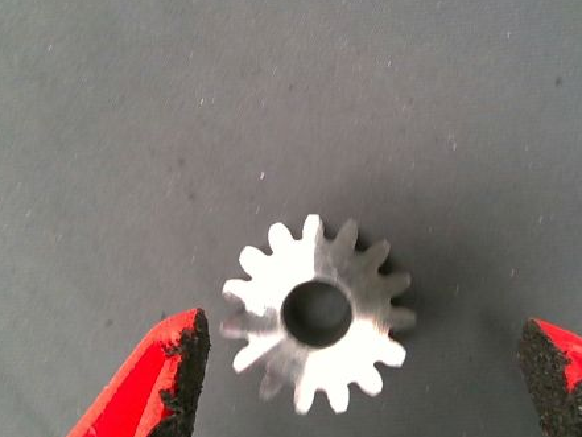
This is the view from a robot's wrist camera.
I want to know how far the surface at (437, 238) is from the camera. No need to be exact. Approx. 13 cm
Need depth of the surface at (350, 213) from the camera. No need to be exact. Approx. 13 cm
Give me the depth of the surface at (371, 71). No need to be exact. Approx. 13 cm
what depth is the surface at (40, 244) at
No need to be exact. Approx. 14 cm
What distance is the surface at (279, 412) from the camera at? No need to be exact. Approx. 13 cm
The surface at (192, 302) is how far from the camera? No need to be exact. Approx. 13 cm
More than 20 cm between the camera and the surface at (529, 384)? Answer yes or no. No
